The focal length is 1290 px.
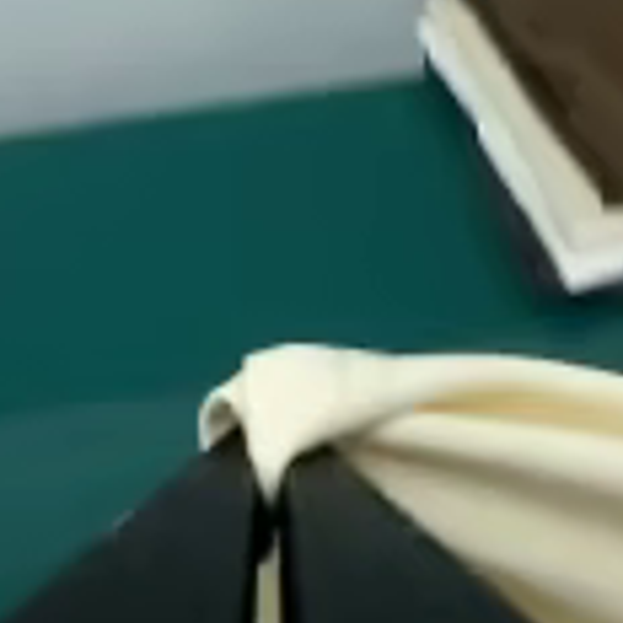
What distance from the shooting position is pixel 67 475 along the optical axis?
0.392 m

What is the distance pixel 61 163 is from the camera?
0.491m

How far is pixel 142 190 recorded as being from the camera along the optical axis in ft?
1.571

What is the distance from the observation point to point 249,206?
470mm

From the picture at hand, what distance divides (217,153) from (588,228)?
152mm

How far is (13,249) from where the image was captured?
460 mm

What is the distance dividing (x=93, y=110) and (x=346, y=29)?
116mm

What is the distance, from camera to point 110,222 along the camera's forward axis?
0.468 meters

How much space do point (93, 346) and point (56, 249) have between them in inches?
1.97

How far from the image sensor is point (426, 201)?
18.48 inches

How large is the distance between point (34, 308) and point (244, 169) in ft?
0.322

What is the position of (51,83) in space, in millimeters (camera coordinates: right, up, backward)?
(-111, 98, -547)

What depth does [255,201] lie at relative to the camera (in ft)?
1.551

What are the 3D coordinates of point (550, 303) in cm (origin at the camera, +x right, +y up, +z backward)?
(8.0, 0.3, -43.3)

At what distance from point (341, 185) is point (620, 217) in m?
0.110

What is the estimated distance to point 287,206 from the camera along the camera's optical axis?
47.0cm

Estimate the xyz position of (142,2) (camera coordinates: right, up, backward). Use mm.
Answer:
(-70, 127, -525)
